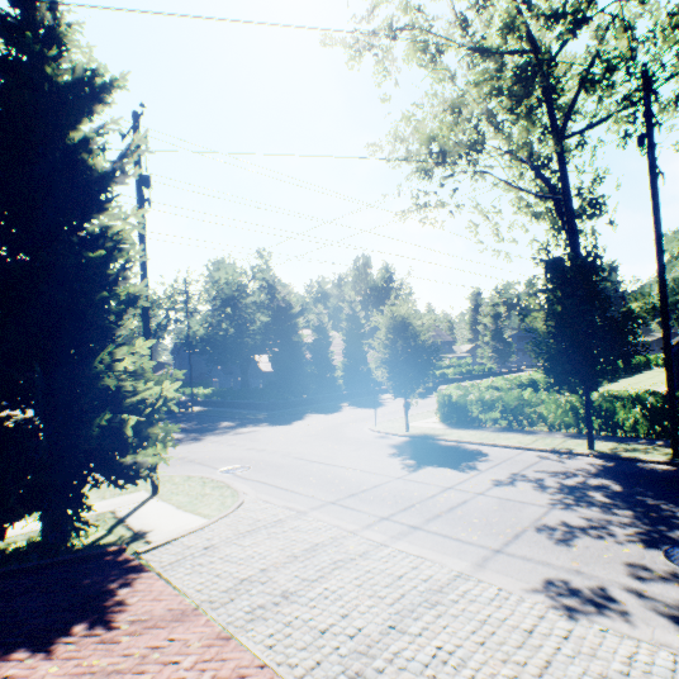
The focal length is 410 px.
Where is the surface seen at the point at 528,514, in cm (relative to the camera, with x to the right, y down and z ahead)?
(424, 393, 873)

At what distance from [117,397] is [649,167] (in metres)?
16.3

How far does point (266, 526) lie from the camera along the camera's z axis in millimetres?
9203

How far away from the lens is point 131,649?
5203 millimetres

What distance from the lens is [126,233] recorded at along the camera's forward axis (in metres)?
10.3

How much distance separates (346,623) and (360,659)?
27.5 inches

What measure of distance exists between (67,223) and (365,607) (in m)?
8.84

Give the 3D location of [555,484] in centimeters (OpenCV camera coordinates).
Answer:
(587, 395, 1060)

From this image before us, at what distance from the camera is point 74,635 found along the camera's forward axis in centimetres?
549

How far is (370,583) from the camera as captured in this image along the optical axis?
6.40 m

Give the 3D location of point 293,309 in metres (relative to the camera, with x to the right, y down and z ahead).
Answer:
(-3.98, -2.52, 36.05)

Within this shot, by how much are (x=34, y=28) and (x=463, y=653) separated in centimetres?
1361

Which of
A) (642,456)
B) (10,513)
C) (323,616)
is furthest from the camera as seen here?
(642,456)

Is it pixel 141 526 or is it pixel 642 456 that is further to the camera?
pixel 642 456

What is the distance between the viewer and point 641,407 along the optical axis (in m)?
14.8

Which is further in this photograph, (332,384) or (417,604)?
(332,384)

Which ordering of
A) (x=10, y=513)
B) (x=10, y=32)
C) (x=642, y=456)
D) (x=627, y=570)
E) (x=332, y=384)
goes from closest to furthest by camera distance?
(x=627, y=570) < (x=10, y=513) < (x=10, y=32) < (x=642, y=456) < (x=332, y=384)

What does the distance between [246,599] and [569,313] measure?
41.5 ft

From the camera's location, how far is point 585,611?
5.32 metres

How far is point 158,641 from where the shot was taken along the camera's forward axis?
17.6ft

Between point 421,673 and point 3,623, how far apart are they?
5.75 m

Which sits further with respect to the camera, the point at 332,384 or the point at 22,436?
the point at 332,384

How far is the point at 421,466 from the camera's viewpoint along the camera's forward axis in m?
13.4
